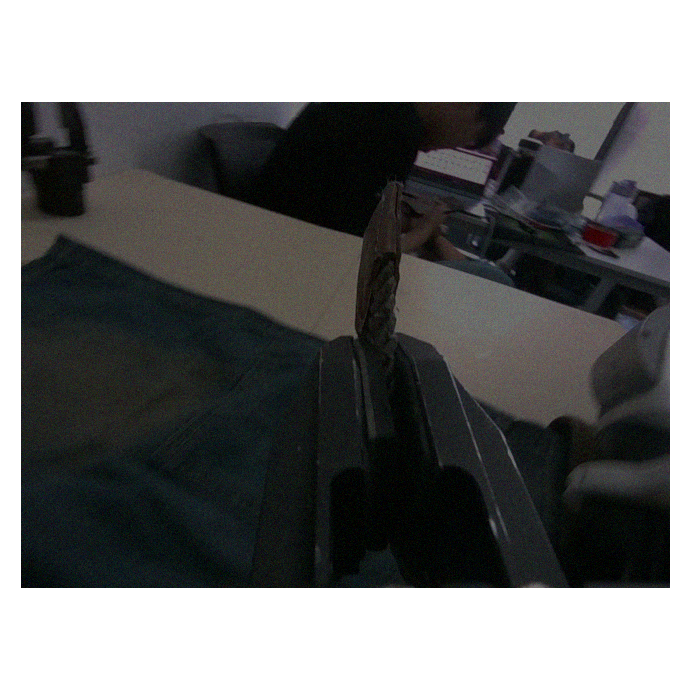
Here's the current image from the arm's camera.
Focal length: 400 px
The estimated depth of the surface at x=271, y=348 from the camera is 13.0 inches.
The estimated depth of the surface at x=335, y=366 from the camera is 2.8 inches.
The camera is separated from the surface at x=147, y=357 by 11.7 inches.
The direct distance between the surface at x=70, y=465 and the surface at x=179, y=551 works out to 3.1 inches.
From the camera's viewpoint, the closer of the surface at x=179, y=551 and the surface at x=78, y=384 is the surface at x=179, y=551.
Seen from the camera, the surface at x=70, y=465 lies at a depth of 8.1 inches.
